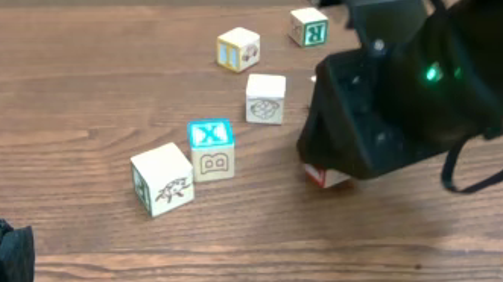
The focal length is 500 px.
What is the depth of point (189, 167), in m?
0.314
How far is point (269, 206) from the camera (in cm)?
32.6
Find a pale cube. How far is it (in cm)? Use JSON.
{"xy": [265, 85], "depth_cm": 39.9}
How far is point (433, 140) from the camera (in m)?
0.241
